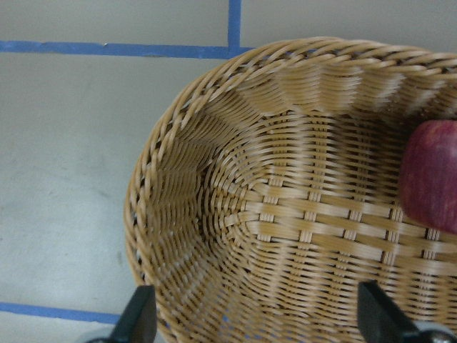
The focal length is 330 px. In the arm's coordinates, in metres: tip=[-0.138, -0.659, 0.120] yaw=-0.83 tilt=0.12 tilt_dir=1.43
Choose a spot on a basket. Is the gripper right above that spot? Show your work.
Basket: pixel (264, 210)
Where the gripper would land: (255, 240)
Error right in the image ≈ 0.007 m
Error up in the image ≈ 0.024 m
Image right, in the arm's axes = (cos(yaw), sin(yaw)) = (cos(-0.83), sin(-0.83)) = (0.675, -0.738)
Image up, in the arm's axes = (-sin(yaw), cos(yaw)) = (0.738, 0.675)
Move = error right * image right + error up * image up = 0.007 * (0.675, -0.738) + 0.024 * (0.738, 0.675) = (0.022, 0.011) m
New position = tip + move = (-0.138, -0.659) + (0.022, 0.011) = (-0.116, -0.648) m
Length of the move = sqrt(0.022^2 + 0.011^2) = 0.025 m
Lined up (within 0.02 m)? 0.025 >= 0.02, so no
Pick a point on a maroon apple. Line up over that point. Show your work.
Maroon apple: pixel (427, 185)
Where the gripper would land: (255, 240)
Error right in the image ≈ 0.103 m
Error up in the image ≈ 0.046 m
Image right, in the arm's axes = (cos(yaw), sin(yaw)) = (cos(-0.83), sin(-0.83)) = (0.675, -0.738)
Image up, in the arm's axes = (-sin(yaw), cos(yaw)) = (0.738, 0.675)
Move = error right * image right + error up * image up = 0.103 * (0.675, -0.738) + 0.046 * (0.738, 0.675) = (0.103, -0.045) m
New position = tip + move = (-0.138, -0.659) + (0.103, -0.045) = (-0.035, -0.704) m
Length of the move = sqrt(0.103^2 + (-0.045)^2) = 0.112 m
Lined up before moving (within 0.02 m)? 0.112 >= 0.02, so no
